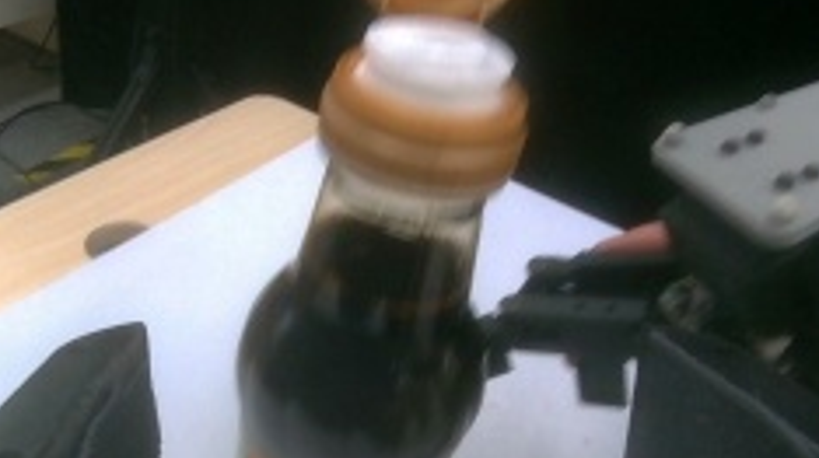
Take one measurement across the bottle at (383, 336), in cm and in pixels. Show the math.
Real size: about 5.9 cm
Edges: (259, 295), (485, 371)
Size in the image = sqrt((485 - 259)^2 + (371 - 295)^2) = 238 px
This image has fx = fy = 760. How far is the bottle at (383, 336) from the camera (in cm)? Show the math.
Distance from the camera = focal length * real size / size in the image = 760 * 5.9 / 238 = 18.8 cm
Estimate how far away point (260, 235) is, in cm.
49.6
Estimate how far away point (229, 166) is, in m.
0.593
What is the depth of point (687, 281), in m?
0.237
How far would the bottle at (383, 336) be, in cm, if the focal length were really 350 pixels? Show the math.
Distance from the camera = focal length * real size / size in the image = 350 * 5.9 / 238 = 8.7 cm
